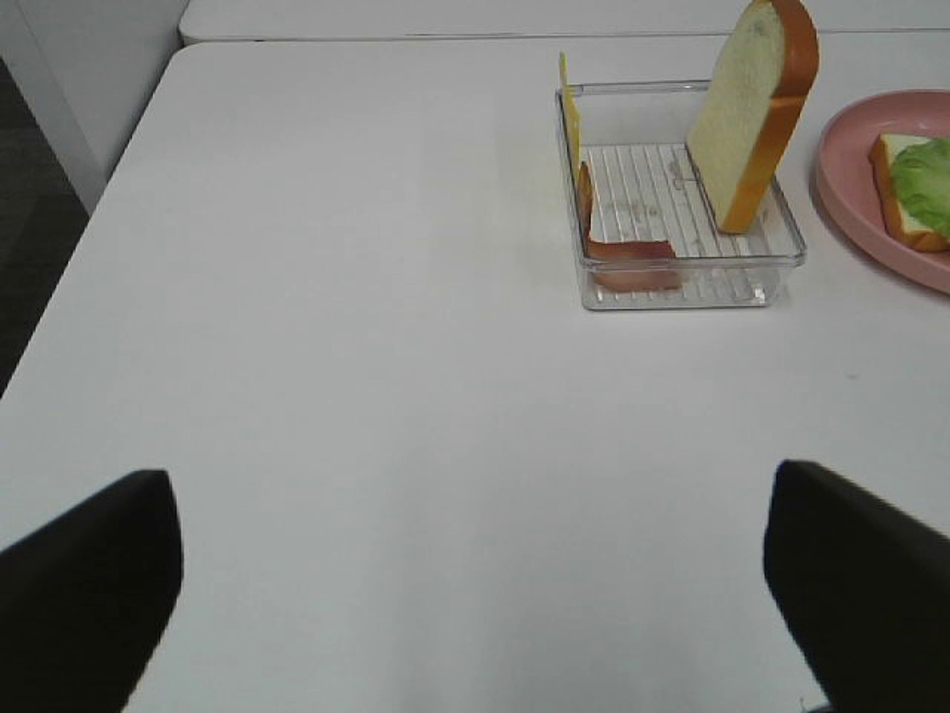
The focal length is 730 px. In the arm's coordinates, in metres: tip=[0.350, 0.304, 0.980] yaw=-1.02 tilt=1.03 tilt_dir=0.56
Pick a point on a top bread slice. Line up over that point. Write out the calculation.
Top bread slice: at (766, 66)
Spot straight below the gripper: below the picture
Offset right in the picture ~ 0.178 m
Offset up in the picture ~ 0.352 m
Picture right, in the arm's axes = (cos(yaw), sin(yaw)) = (cos(-1.02), sin(-1.02)) = (0.523, -0.852)
Picture up, in the arm's axes = (-sin(yaw), cos(yaw)) = (0.852, 0.523)
Move = offset right * picture right + offset up * picture up = 0.178 * (0.523, -0.852) + 0.352 * (0.852, 0.523) = (0.393, 0.032) m
New position = tip + move = (0.350, 0.304) + (0.393, 0.032) = (0.743, 0.336) m
Length of the move = sqrt(0.393**2 + 0.032**2) = 0.394 m
Lined up already (within 0.02 m)? 0.394 >= 0.02, so no
